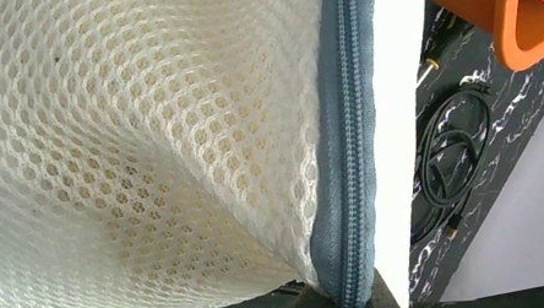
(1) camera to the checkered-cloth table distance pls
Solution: I don't see the checkered-cloth table anywhere in the frame.
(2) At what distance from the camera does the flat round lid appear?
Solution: I can't tell, because I don't see any flat round lid.
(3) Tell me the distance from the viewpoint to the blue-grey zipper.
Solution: 10.7 cm
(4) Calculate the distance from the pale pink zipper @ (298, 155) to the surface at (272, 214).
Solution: I can't find the pale pink zipper in this picture.
